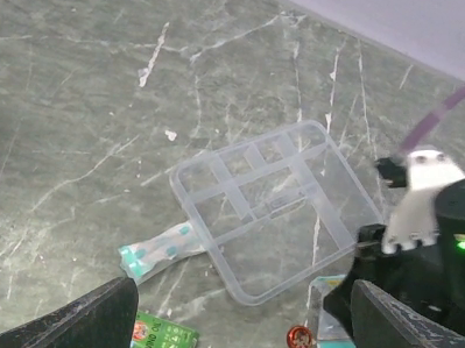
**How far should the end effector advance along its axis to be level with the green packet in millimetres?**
96mm.

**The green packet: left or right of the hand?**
Left.

